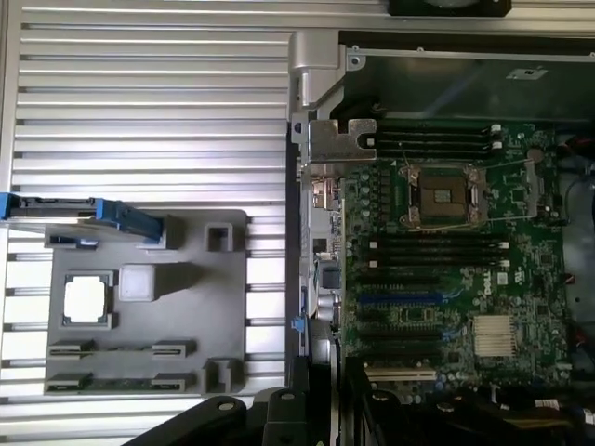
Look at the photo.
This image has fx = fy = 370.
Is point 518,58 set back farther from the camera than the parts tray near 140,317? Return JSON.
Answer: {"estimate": false}
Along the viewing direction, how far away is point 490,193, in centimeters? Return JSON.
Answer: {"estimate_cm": 42.5}
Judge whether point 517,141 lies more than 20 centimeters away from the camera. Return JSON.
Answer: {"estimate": true}
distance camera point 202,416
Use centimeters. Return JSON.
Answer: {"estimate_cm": 8.7}
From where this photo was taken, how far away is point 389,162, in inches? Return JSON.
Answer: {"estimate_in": 16.7}
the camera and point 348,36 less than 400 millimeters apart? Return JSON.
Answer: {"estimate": true}
